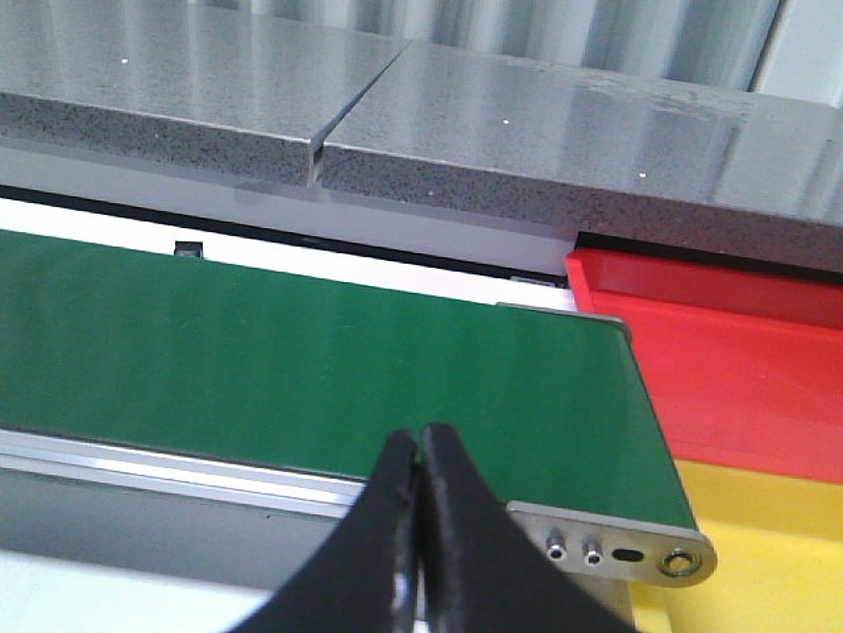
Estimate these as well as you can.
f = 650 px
- How far away is the metal end bracket at pixel (621, 547) from the hand's fingertips?
- 6.3 in
- How much left-right adjustment before the fingers are lined up with the yellow tray at pixel (777, 528)?
- 7.2 in right
- Along the approach axis, how far is the red tray at pixel (738, 356) ahead of the jaws?
- 13.8 in
- How far forward until the jaws are level with the yellow tray at pixel (777, 528)?
- 7.1 in
- Operator question: is the red tray at pixel (738, 356) to the gripper's left in this view? Answer yes or no.
- no
